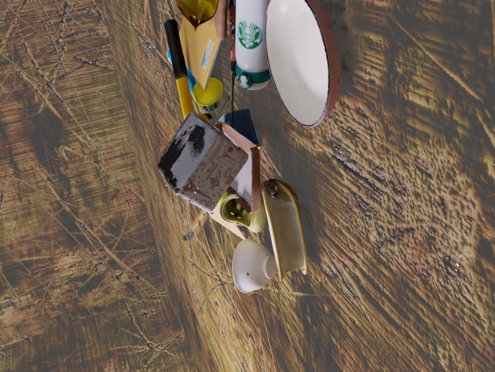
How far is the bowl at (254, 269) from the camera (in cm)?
118.9
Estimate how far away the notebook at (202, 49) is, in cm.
118.9
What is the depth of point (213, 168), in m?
0.954
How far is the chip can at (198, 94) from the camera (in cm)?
128.3
